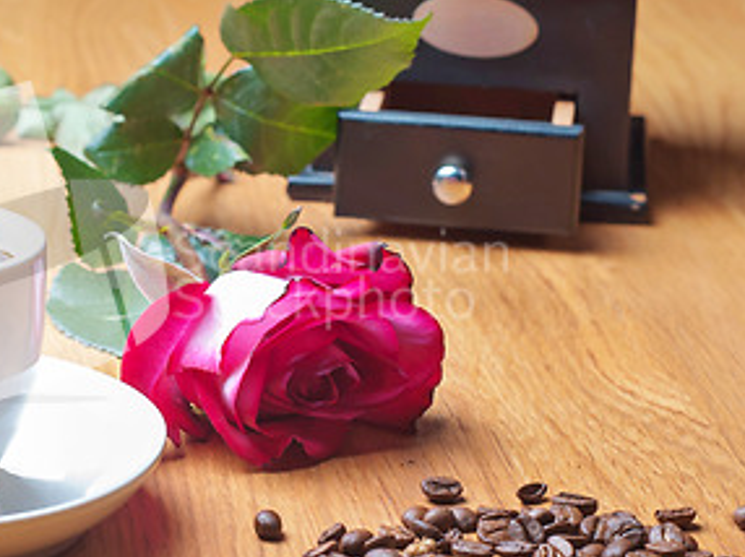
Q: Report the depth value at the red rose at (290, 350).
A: 689 millimetres
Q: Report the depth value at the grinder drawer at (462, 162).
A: 885 millimetres
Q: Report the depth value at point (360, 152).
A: 893 millimetres
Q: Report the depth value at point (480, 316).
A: 827 millimetres
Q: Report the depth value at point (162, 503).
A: 682 millimetres
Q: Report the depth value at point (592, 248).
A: 892 millimetres
